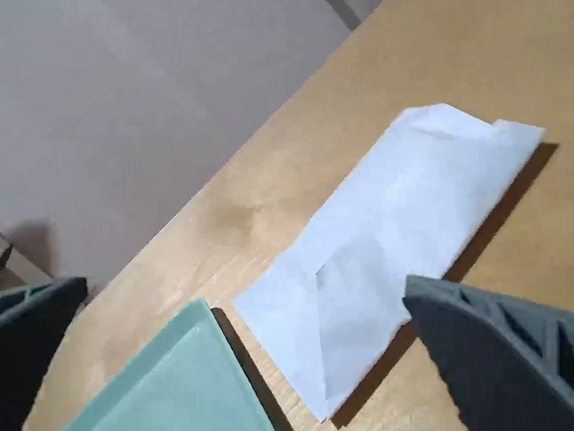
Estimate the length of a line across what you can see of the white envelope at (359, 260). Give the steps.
True size: about 17.1 cm
Edges: (277, 366), (472, 117)
Apparent size = sqrt((472 - 277)^2 + (366 - 117)^2) = 316 px
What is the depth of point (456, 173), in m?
0.242
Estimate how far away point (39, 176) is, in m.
1.562
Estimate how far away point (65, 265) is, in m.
1.622
